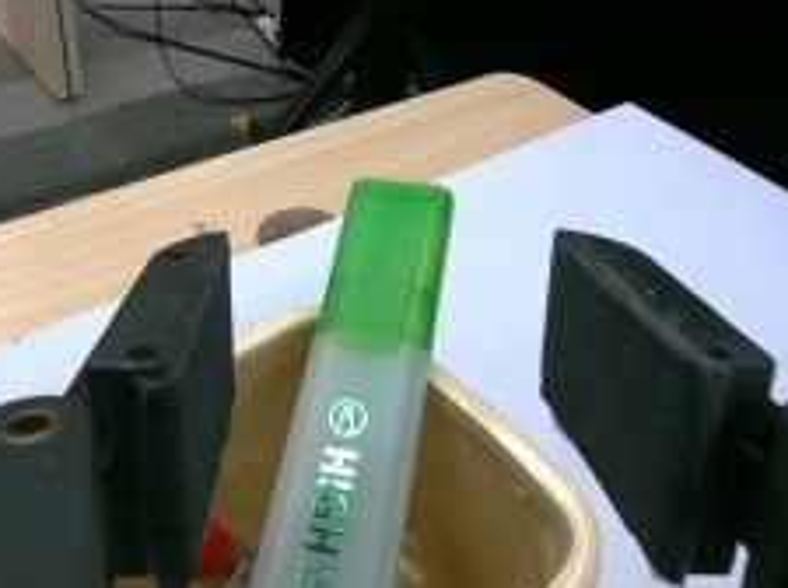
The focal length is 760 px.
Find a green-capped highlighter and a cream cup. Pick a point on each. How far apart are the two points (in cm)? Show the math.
Green-capped highlighter: at (369, 397), depth ≈ 12.9 cm
Cream cup: at (516, 516), depth ≈ 15.2 cm
Offset in the image plane ≈ 4.2 cm
Depth offset = 15.2 - 12.9 = 2.3 cm
Distance = √(offset in the image plane² + depth offset²) = √(4.2² + 2.3²) = 4.8 cm
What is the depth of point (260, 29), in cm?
196.3
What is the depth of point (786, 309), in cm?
35.4
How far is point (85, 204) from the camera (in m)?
0.399
